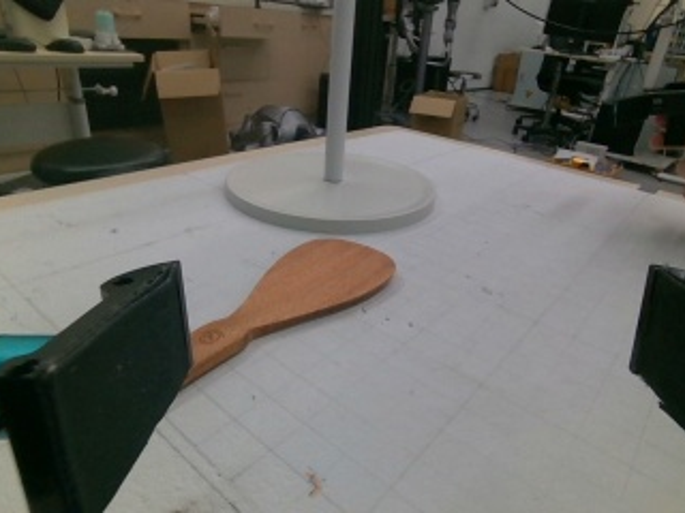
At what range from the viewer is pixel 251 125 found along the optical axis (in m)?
2.722

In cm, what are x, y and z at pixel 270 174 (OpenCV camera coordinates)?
(-7.3, -8.5, 48.1)

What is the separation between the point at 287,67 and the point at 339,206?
305.1cm

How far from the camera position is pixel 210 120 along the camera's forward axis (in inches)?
88.94

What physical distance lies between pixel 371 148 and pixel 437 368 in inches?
18.01

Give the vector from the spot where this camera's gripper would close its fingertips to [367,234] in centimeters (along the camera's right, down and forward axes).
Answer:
(0.6, -2.6, 27.7)

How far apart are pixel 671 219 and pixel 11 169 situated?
99.79 inches

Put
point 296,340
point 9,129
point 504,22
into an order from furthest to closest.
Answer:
point 504,22
point 9,129
point 296,340

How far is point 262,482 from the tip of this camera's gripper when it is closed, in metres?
0.113

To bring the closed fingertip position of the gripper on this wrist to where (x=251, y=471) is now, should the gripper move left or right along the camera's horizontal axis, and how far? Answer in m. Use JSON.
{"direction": "left", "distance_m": 0.051}

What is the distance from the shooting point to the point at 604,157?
10.019 ft

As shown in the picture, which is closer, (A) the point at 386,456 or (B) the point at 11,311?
(A) the point at 386,456

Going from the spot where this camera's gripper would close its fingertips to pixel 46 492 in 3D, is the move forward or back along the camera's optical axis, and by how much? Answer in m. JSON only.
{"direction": "back", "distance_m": 0.059}

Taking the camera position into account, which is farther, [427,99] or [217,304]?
[427,99]

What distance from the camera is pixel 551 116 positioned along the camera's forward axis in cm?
410.3

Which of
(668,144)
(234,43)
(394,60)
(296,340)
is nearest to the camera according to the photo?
(296,340)

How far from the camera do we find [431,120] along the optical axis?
3053 mm

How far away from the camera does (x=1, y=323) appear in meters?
0.257

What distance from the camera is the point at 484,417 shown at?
0.215 m

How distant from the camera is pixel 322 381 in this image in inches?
9.10

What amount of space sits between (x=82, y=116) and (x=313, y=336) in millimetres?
1889

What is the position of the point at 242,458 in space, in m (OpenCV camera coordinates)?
(-0.040, 0.082, 0.189)

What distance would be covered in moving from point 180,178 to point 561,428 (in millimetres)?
416

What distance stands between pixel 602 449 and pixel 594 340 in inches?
3.47

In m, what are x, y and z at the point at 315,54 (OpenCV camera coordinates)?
(-0.186, -1.432, 3.293)

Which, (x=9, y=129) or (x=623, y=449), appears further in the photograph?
(x=9, y=129)

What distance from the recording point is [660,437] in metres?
0.209
